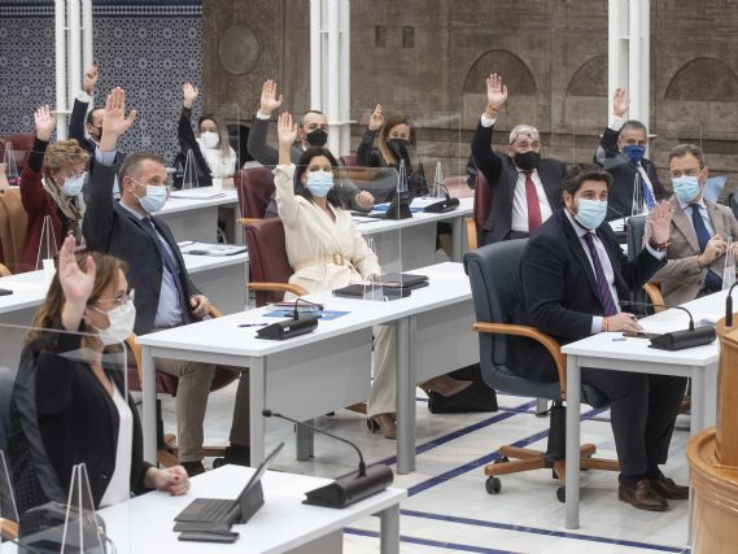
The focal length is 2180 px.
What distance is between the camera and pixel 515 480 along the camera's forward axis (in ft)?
32.2

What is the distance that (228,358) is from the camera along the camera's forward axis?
28.4 ft

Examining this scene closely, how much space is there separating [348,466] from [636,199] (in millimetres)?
4712

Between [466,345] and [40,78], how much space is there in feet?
49.1

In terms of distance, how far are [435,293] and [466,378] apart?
1.26m

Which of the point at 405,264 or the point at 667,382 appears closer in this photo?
the point at 667,382

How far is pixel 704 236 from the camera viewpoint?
11209mm

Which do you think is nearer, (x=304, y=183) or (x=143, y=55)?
(x=304, y=183)

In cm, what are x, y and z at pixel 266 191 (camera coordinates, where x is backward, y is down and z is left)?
(-1439, -57, 68)

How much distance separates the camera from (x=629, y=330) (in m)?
8.98

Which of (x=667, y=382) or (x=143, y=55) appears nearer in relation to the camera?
(x=667, y=382)

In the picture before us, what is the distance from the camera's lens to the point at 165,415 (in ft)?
37.9

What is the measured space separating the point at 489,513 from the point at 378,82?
14328 mm

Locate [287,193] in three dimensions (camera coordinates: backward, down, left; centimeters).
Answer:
(-1093, -42, 41)

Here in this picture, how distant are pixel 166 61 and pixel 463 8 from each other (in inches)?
145

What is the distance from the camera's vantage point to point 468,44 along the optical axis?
2236cm

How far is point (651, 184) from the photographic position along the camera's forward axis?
48.0 ft

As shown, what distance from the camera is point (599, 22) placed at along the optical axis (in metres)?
21.1

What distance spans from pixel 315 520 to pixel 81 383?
866mm

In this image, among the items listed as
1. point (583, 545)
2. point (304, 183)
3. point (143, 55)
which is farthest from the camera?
point (143, 55)

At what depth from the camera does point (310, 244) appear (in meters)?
11.1

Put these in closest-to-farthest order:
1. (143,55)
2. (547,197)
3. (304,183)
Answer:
(304,183), (547,197), (143,55)

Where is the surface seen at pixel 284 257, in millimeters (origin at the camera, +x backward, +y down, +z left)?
(-11112, -99, 430)
